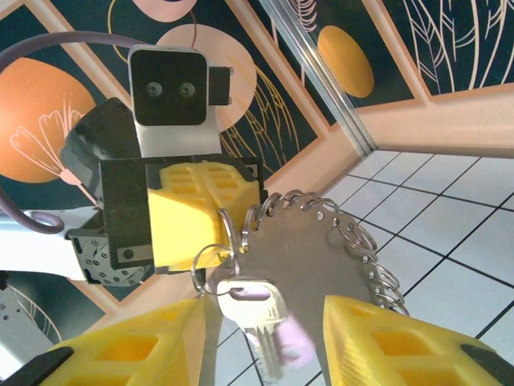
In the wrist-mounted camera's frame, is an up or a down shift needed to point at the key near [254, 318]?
Down

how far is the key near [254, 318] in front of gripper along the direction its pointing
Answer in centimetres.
1.5 centimeters

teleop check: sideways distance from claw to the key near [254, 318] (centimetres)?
Left: 0.3 centimeters

